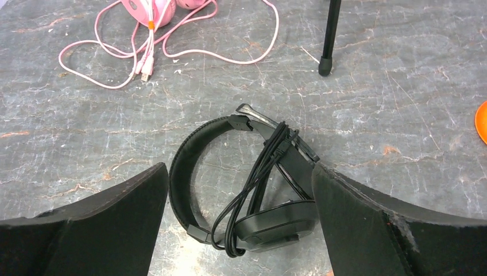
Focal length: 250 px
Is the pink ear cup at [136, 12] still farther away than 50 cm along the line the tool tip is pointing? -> no
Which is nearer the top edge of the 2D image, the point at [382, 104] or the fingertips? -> The point at [382, 104] is closer to the top edge than the fingertips.
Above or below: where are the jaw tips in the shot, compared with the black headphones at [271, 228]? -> In the shot, the jaw tips are above the black headphones at [271, 228].
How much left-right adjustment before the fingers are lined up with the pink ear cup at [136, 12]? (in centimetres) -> From here, 18 cm to the left.
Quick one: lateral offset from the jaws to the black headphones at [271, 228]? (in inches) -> Should be 1 in to the right.
